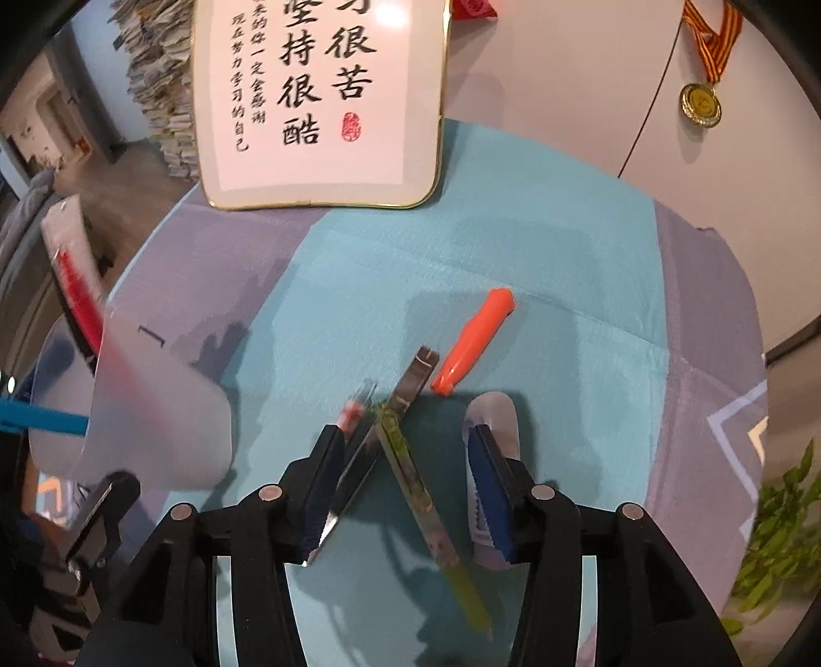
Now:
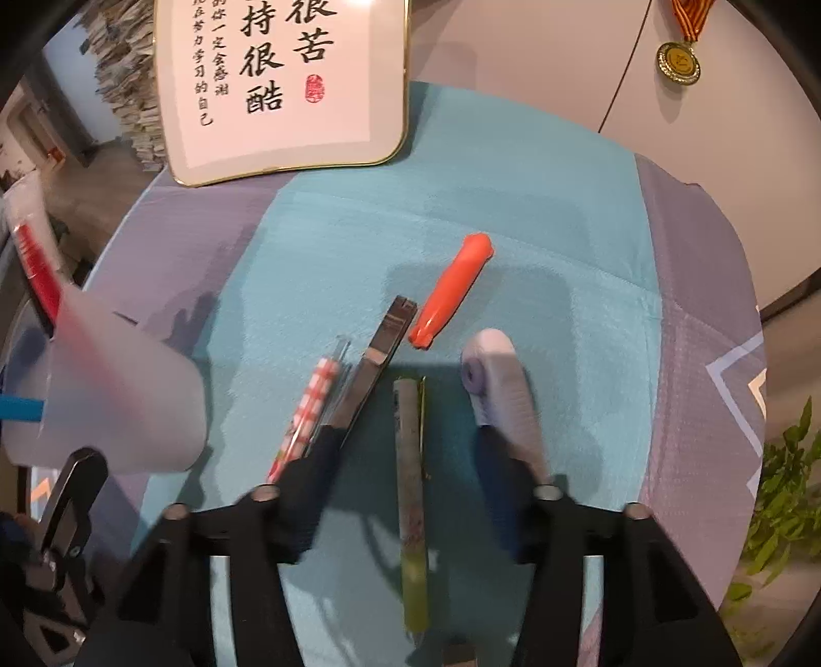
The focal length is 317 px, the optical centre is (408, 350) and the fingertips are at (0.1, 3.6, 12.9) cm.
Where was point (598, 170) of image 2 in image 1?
[618, 220]
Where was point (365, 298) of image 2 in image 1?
[391, 342]
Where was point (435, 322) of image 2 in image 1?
[456, 372]
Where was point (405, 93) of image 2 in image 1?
[439, 140]
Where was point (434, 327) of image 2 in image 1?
[455, 376]
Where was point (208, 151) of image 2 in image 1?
[241, 177]
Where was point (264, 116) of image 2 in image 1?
[300, 149]
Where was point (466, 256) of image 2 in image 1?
[488, 310]
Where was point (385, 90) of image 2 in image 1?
[420, 135]
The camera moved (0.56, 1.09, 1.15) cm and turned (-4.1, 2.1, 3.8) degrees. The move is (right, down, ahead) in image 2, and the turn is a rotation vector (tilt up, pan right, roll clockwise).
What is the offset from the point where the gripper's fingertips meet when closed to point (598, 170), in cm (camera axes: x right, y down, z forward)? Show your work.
In image 1: (618, 220)
Lens distortion: too large to triangulate
Depth ≈ 18.5 cm
Right of the camera ≈ 14.8 cm
Down from the camera ≈ -14.1 cm
Offset = (right, down, depth) - fingertips = (14.8, -14.1, 18.5) - (0.1, 3.6, 12.9) = (14.7, -17.7, 5.6) cm
Would the fingertips close on that exact spot? no
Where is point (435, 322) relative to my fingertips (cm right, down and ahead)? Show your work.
In image 1: (456, 372)
Lens distortion: small
Without the rotation = (456, 372) rotated by (4.1, -2.1, -3.8) degrees = (445, 346)
Shift in y = 346 - 322 = 24 px
Pixels from centre = 346 - 350 = -4 px
Depth = (focal length × move down - pixels from centre × move ahead) / shift = (317 × 1.09 - (-4) × 1.15) / 24 = (345.53 - (-4.6)) / 24 = 350.13 / 24 = 14.6 cm
Right of the camera = (x - centre x) × depth / focal length = (435 - 408) × 14.6 / 317 = 1.2 cm
Down from the camera = (y - centre y) × depth / focal length = (322 - 350) × 14.6 / 317 = -1.3 cm
Offset = (right, down, depth) - fingertips = (1.2, -1.3, 14.6) - (0.1, 3.6, 12.9) = (1.1, -4.9, 1.7) cm
Would the fingertips close on that exact spot? no
